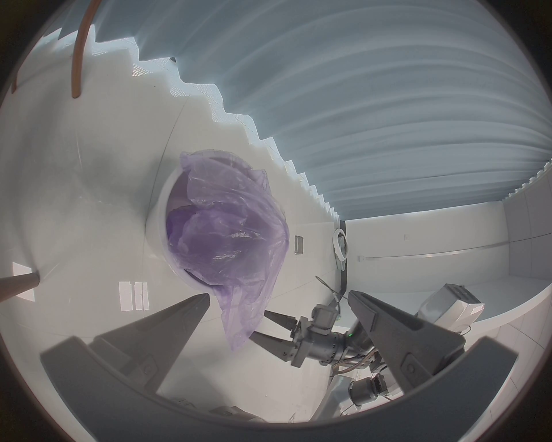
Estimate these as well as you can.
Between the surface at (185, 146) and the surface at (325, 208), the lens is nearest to the surface at (185, 146).
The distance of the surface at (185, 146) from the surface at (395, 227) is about 230 cm.
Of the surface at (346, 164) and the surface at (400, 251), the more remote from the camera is the surface at (400, 251).
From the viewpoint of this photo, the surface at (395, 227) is 168 cm away.
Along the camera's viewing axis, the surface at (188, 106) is 38 cm out.
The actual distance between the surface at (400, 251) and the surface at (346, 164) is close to 162 cm.
